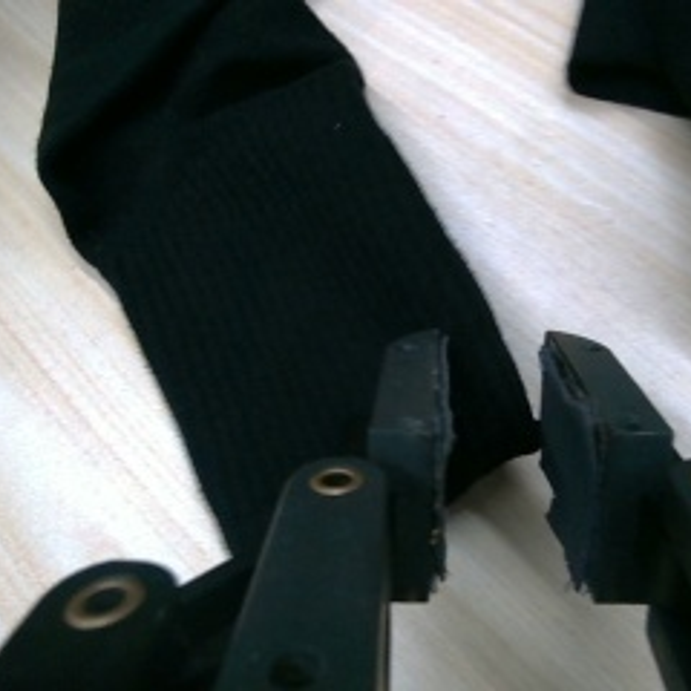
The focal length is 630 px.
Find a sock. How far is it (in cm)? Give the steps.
Location: (251, 226)
Opposite edges: (129, 314), (408, 172)
Apparent span = √((408 − 129)² + (314 − 172)²) = 313 px
Physical span ≈ 6.8 cm
Depth = focal length × physical span ÷ apparent span = 630 × 6.8 ÷ 313 = 13.7 cm
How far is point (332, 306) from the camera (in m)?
0.121
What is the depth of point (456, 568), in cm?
11.9
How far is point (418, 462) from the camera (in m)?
0.074
